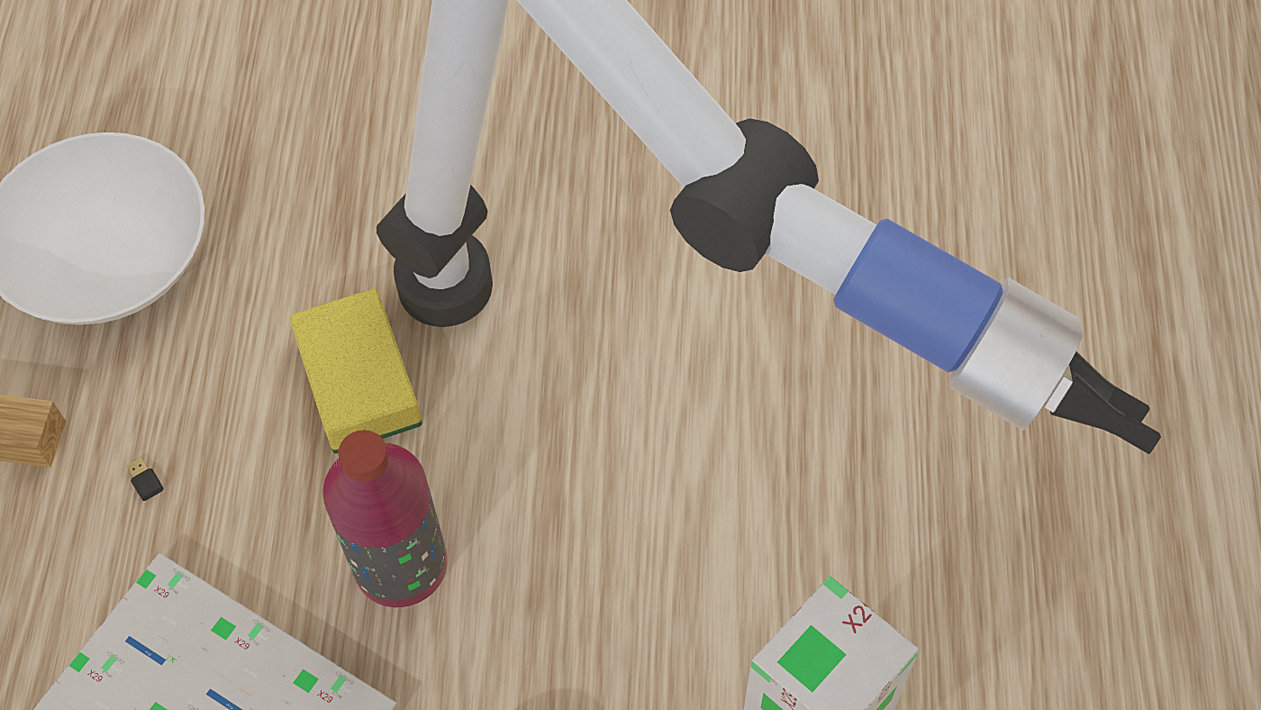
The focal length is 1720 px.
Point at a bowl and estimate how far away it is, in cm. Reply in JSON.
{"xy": [96, 227], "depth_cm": 138.3}
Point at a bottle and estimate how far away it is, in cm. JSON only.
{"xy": [385, 520], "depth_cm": 111.1}
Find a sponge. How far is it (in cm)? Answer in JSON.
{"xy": [355, 368], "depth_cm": 128.1}
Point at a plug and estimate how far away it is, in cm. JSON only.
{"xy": [144, 479], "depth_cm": 127.2}
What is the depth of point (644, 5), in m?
1.491
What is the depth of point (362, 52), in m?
1.470
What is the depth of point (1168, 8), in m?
1.484
